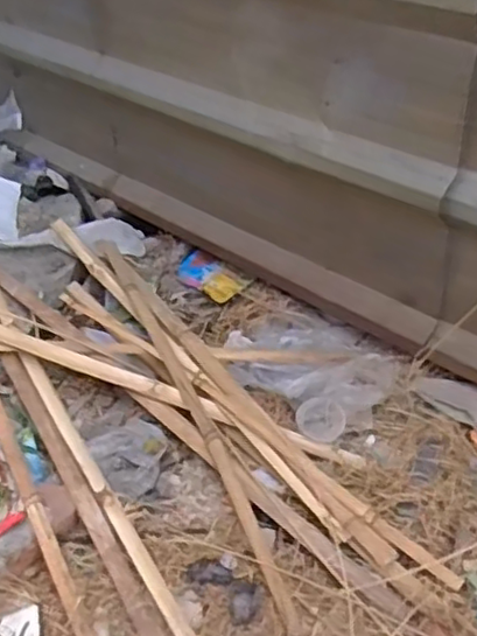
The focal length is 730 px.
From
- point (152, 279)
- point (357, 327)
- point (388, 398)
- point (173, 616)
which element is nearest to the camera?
point (173, 616)

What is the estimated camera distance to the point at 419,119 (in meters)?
0.935

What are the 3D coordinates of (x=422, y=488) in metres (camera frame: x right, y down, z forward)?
(0.246, 0.227, 0.996)

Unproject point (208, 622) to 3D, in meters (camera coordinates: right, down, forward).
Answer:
(-0.037, 0.365, 0.897)

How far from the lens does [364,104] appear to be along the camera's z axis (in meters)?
0.979

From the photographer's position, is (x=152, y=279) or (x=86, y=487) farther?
(x=152, y=279)

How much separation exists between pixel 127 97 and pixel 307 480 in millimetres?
783

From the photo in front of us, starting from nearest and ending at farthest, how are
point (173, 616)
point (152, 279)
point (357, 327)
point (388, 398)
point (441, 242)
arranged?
point (173, 616)
point (441, 242)
point (388, 398)
point (357, 327)
point (152, 279)

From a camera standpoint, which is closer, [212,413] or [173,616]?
[173,616]

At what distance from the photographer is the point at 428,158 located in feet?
3.135

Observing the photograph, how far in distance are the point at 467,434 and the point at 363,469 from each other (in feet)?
0.545

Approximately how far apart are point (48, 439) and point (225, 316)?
380 millimetres

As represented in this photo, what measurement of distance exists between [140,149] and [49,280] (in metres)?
0.327

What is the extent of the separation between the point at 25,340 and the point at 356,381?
522mm

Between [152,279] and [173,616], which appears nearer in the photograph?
[173,616]

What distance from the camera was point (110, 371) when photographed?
1.100 metres

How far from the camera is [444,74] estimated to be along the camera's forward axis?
86.8 centimetres

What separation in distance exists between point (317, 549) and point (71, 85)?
104.3 cm

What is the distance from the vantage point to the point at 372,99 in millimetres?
967

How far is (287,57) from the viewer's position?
3.339ft

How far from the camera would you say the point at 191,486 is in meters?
1.040

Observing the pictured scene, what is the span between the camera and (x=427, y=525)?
0.954 m

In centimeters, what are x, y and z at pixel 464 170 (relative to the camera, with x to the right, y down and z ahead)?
(28.8, -18.8, 92.9)
